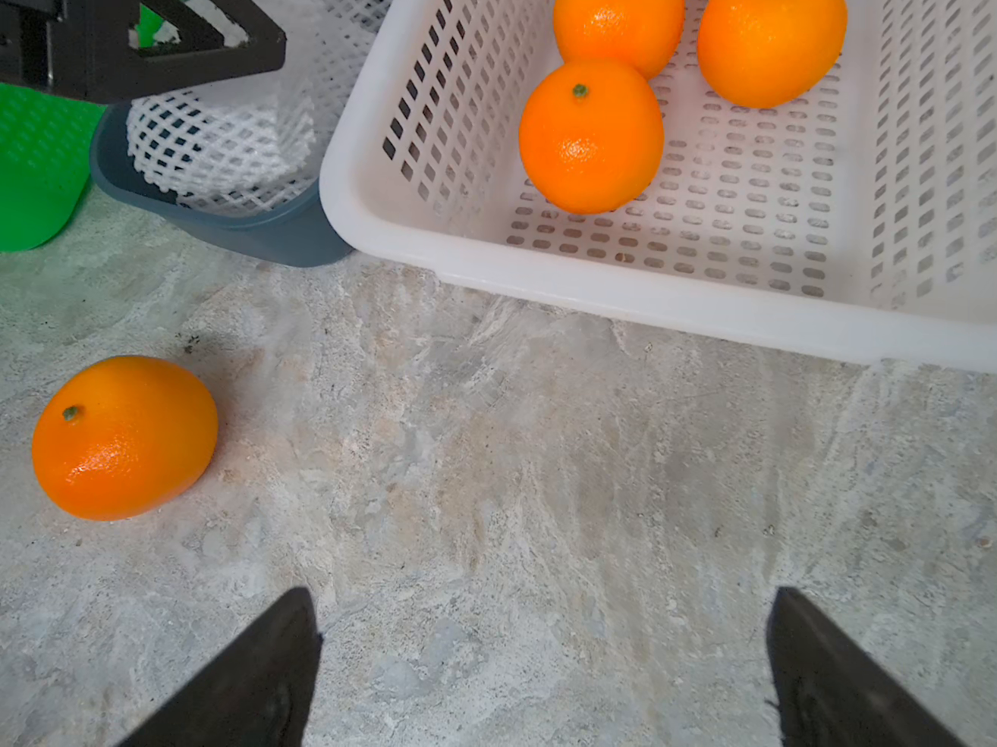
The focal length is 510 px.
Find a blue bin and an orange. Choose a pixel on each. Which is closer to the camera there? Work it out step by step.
Blue bin: pixel (291, 236), depth ~ 27.7 cm
Orange: pixel (124, 438), depth ~ 24.0 cm
Compare the depths: 24.0 < 27.7
Answer: orange
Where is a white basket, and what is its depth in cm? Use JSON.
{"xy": [903, 218], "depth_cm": 23.6}
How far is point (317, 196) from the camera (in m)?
0.257
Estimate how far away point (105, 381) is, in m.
0.248
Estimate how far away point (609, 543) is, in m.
0.238
